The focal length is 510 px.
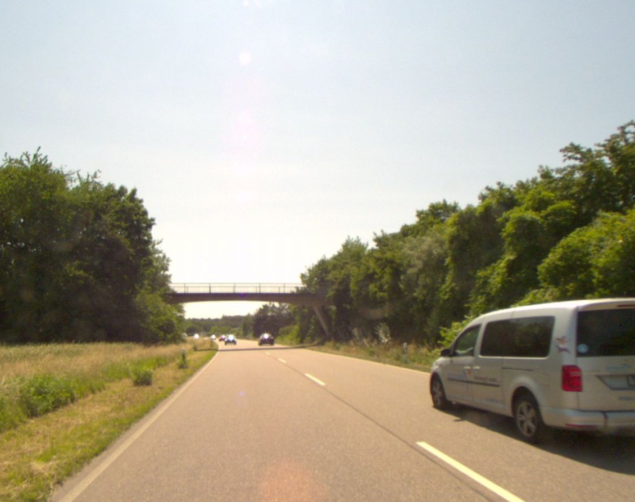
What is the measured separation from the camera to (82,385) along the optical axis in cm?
1204

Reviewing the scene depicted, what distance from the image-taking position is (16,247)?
147ft

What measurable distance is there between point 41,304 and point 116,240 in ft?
31.1

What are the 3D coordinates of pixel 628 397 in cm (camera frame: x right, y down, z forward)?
(289, 142, 517)

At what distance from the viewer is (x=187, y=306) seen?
61.3 metres

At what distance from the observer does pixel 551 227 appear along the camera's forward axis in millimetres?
24314

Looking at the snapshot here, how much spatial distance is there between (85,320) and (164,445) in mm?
35005

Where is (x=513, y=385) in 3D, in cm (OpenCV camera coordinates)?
(251, 181, 698)

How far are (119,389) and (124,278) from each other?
2857cm

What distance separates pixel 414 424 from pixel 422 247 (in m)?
22.8

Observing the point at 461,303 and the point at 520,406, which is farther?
the point at 461,303

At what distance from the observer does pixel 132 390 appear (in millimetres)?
14298

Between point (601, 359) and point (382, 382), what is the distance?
10645 millimetres

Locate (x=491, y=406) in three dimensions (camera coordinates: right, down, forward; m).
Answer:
(2.53, 2.34, 7.79)

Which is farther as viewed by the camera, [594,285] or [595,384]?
[594,285]

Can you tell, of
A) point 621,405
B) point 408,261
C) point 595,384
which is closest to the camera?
point 621,405

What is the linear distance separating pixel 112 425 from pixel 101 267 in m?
34.2

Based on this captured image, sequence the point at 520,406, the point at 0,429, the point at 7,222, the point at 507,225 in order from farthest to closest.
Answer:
1. the point at 7,222
2. the point at 507,225
3. the point at 0,429
4. the point at 520,406

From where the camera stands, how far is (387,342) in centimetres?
3406

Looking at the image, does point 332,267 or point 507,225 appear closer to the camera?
point 507,225

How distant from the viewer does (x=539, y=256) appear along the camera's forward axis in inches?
953

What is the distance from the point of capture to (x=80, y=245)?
4013 centimetres

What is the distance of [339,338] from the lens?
50.0 meters
